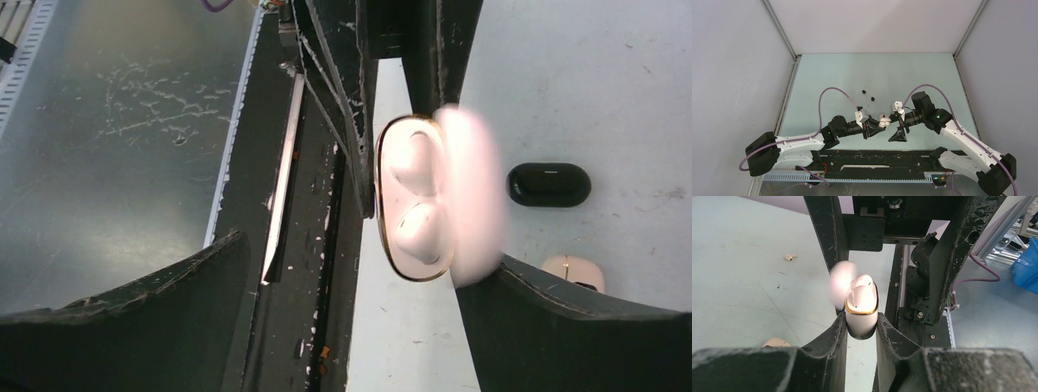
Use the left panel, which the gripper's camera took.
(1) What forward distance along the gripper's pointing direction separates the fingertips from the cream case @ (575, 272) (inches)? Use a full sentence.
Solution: The cream case @ (575, 272) lies ahead of the gripper tips, along the gripper axis, by 2 inches.
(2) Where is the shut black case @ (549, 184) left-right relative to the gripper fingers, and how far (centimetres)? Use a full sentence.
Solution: Measured left/right from the fingertips, the shut black case @ (549, 184) sits 17 centimetres right.
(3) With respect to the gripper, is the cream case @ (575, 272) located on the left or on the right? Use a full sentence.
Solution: To bring the tool in line with the cream case @ (575, 272), nudge it right.
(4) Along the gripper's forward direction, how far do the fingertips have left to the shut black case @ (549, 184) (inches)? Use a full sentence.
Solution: To be level with the shut black case @ (549, 184), the gripper must still advance 4 inches.
